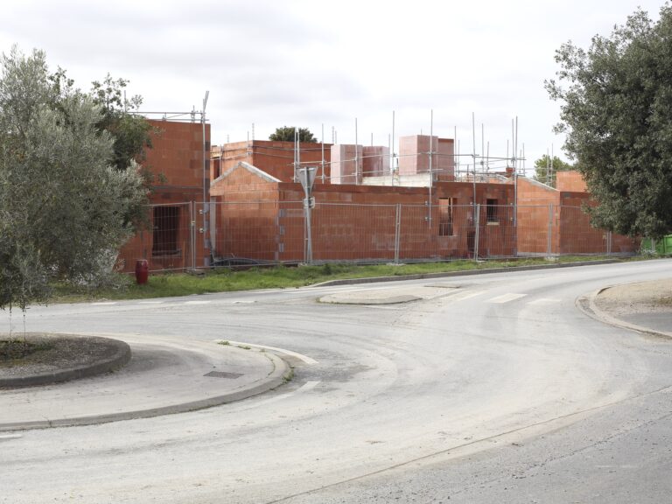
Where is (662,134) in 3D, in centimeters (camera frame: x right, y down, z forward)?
(622, -224, 1545)

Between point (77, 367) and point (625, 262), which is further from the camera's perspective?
point (625, 262)

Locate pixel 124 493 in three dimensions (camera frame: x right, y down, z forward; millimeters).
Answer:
(-1464, 1676, 5621)

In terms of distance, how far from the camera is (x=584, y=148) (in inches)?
666

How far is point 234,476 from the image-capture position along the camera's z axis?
606 centimetres

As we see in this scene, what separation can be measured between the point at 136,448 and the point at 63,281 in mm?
4283

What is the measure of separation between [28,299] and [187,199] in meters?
18.3

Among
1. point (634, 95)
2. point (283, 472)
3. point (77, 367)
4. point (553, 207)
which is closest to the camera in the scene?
point (283, 472)

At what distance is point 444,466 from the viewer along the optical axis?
627cm

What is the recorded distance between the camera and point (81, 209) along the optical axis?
9.98 meters

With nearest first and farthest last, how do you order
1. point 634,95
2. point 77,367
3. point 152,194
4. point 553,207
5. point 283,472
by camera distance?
point 283,472, point 77,367, point 634,95, point 152,194, point 553,207

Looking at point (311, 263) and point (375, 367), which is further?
point (311, 263)

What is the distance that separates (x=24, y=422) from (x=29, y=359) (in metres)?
2.61

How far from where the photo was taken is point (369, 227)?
31844mm

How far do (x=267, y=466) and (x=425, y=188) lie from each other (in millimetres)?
28190

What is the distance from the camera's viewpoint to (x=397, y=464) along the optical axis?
6371mm

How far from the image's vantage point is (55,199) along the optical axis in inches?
385

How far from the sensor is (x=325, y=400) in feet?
29.2

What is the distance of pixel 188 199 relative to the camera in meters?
27.9

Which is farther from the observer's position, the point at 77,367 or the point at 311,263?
the point at 311,263

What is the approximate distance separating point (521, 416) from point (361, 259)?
933 inches

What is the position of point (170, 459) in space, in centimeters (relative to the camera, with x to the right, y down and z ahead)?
(-133, 167, 651)

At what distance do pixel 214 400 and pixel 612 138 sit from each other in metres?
11.3
